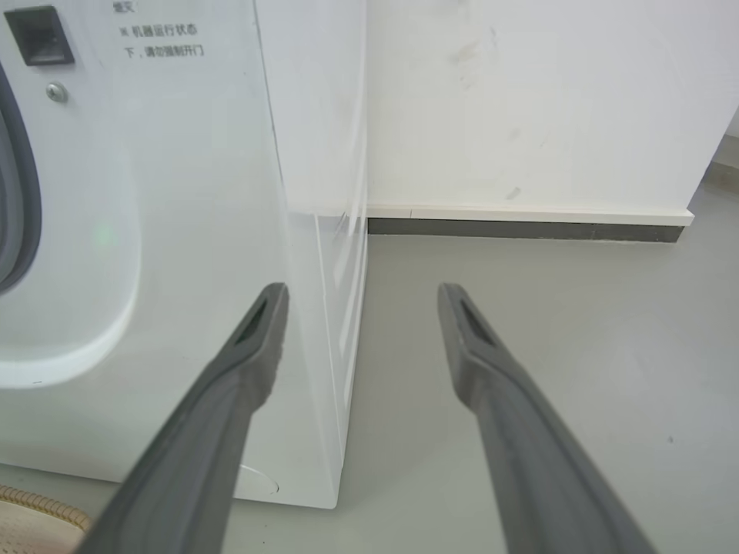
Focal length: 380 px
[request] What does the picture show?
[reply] A gripper's two fingers reach over a grey floor beside a white front-loading machine, with a white wall behind and part of a woven item in the bottom left corner.
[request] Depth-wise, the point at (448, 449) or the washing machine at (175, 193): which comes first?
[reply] washing machine at (175, 193)
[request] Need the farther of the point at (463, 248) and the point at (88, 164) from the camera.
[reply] point at (463, 248)
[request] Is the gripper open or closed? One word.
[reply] Open
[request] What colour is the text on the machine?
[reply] Dark grey
